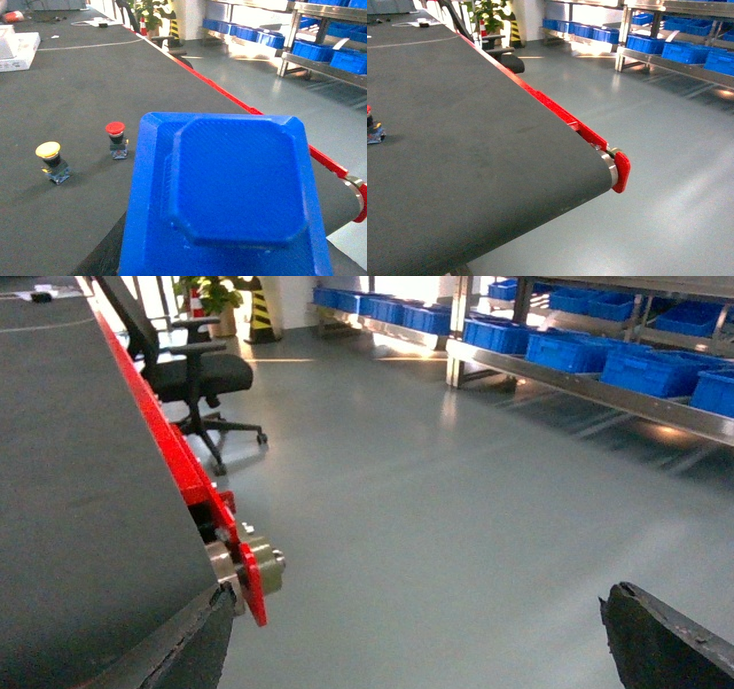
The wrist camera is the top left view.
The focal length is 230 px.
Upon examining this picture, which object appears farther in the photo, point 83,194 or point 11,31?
point 11,31

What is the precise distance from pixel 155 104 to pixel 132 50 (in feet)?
2.124

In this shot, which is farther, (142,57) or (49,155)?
(142,57)

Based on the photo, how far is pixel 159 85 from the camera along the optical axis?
2.890ft

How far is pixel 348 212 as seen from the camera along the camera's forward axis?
1.467 feet

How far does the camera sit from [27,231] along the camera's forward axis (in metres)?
0.370

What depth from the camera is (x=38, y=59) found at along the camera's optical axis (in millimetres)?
1100

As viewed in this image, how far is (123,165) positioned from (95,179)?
0.212 ft

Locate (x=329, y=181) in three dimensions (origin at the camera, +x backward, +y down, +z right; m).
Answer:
(-0.481, 0.079, 0.293)

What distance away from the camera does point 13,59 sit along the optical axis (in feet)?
3.093

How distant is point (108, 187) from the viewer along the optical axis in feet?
1.473

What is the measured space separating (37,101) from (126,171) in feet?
1.569

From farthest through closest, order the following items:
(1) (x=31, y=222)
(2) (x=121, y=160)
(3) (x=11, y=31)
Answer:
1. (3) (x=11, y=31)
2. (2) (x=121, y=160)
3. (1) (x=31, y=222)

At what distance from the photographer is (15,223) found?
38.2cm

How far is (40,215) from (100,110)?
38.5 cm

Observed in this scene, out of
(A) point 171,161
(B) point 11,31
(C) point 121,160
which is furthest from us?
(B) point 11,31

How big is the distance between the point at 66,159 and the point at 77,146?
4.8 cm

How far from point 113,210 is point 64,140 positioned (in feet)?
0.894

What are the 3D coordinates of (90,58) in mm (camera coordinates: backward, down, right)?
(-1132, -421, -479)

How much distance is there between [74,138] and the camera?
0.579 metres

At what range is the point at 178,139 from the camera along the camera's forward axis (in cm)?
6.4

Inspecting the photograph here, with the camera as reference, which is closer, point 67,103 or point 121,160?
point 121,160

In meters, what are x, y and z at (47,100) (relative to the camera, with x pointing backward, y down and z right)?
(-0.756, -0.142, -0.461)
